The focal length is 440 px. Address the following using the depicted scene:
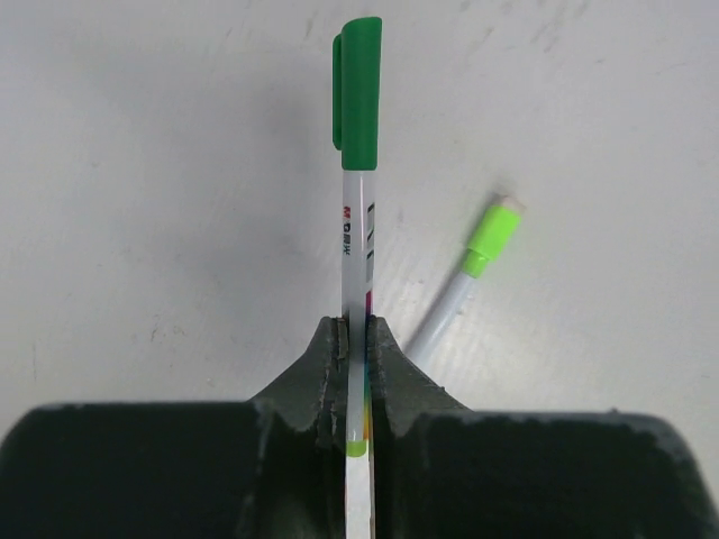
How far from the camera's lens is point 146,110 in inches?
7.72

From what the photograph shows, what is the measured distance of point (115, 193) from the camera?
0.20m

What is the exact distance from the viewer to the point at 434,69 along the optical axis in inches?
8.10

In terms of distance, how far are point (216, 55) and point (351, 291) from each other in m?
0.14

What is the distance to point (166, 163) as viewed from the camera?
19.9 cm

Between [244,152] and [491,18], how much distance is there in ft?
0.43

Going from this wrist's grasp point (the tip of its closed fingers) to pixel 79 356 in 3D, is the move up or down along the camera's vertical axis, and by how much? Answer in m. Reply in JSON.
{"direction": "down", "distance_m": 0.020}

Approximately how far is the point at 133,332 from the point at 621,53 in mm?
271

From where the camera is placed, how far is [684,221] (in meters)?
0.22

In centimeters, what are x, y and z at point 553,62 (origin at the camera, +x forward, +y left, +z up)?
(21.0, -9.3, 10.2)

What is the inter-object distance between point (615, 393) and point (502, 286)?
3.35 inches

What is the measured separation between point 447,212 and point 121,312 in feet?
0.53

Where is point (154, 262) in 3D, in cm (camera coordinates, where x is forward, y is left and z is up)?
(20.2, 9.5, 0.5)

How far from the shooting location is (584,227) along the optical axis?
219 mm

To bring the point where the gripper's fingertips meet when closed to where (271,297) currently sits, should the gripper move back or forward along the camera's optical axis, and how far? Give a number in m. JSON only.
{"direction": "forward", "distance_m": 0.059}

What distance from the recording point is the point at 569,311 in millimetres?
222

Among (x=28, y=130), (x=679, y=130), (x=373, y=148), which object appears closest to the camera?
(x=373, y=148)

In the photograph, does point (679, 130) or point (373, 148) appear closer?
point (373, 148)

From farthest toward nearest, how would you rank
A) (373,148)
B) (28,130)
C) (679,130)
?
(679,130) > (28,130) > (373,148)

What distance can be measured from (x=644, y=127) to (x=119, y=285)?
265mm

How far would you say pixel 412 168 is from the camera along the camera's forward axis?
209mm

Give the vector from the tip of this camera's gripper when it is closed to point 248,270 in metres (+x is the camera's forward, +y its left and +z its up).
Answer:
(0.057, 0.052, 0.020)

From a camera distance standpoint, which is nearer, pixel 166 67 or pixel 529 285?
pixel 166 67

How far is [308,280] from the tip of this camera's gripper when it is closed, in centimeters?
6.6

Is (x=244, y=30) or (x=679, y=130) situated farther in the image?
(x=679, y=130)

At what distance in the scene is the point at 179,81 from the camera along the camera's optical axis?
196 millimetres

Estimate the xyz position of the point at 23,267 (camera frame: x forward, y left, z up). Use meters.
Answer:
(0.197, 0.153, 0.003)
